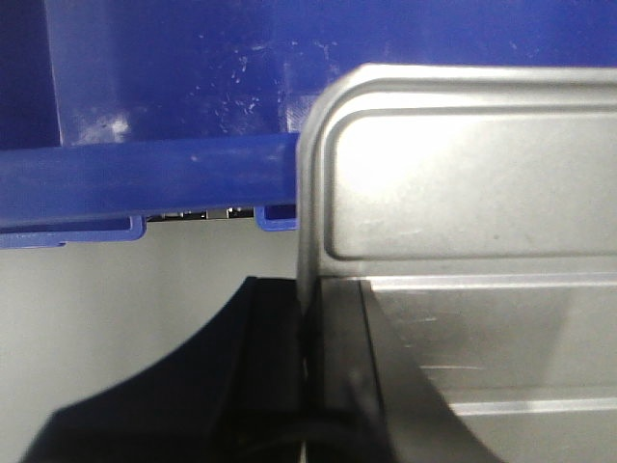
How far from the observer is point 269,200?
0.126 meters

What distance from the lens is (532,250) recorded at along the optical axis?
0.431ft

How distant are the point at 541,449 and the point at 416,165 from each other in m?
0.107

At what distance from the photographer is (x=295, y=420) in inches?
2.70

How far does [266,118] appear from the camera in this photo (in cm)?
26.6

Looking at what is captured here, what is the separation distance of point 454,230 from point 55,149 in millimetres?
107

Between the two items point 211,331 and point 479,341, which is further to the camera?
point 479,341

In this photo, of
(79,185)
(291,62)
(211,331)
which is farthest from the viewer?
(291,62)

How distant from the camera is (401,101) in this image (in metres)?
0.111

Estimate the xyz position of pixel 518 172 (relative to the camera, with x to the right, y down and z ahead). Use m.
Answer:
(0.055, -0.009, 0.119)

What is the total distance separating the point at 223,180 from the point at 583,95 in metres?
0.091

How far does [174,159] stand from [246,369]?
6.6 centimetres

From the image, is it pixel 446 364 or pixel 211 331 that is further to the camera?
pixel 446 364

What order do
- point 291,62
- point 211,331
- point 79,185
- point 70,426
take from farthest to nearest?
point 291,62 > point 79,185 > point 211,331 > point 70,426

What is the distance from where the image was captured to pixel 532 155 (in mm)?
118

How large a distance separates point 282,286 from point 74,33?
21.8 cm

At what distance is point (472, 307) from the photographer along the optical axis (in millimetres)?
136

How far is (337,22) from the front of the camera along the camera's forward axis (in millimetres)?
264

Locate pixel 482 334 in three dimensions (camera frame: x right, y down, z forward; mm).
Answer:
(54, 36, 140)

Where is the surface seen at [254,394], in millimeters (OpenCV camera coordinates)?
(-6, 28, 72)

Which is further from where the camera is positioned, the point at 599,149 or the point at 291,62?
the point at 291,62

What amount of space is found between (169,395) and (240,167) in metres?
0.070

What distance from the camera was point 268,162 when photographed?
0.405ft
